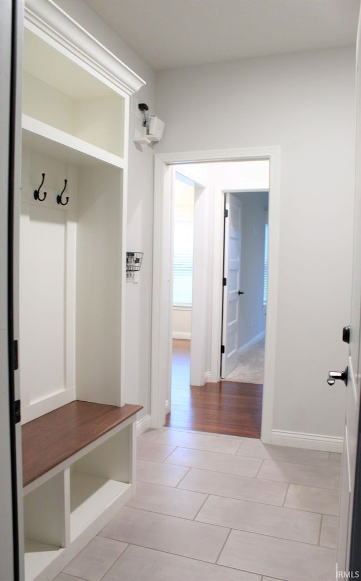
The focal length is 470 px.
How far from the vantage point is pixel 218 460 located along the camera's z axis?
311 centimetres

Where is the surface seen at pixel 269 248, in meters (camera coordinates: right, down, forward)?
(0.65, -0.31, 3.39)

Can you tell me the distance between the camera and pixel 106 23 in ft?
9.59

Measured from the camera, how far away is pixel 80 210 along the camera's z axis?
265 cm

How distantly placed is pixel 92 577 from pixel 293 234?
7.98 feet

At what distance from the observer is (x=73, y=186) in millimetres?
2605

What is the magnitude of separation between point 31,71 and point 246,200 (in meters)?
4.79

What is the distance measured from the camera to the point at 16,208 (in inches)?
40.7

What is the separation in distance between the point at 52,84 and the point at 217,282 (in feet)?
10.0

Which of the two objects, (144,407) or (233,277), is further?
(233,277)

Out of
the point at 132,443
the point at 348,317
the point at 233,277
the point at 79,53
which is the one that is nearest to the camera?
the point at 79,53

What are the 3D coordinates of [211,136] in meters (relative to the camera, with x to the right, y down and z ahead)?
(0.23, -1.17, 3.53)

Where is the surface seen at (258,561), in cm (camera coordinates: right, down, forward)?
(34, 119, 205)

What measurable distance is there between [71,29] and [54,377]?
168 centimetres

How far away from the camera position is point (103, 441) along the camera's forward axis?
2.30m

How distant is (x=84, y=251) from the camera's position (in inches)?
104

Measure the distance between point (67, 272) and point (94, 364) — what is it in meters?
0.54

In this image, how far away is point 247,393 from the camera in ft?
15.5

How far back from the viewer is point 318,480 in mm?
2850

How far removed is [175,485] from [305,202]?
6.80 feet

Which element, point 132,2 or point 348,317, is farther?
point 348,317

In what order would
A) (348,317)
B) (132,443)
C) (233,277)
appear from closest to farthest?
(132,443)
(348,317)
(233,277)

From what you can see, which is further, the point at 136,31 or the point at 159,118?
the point at 159,118
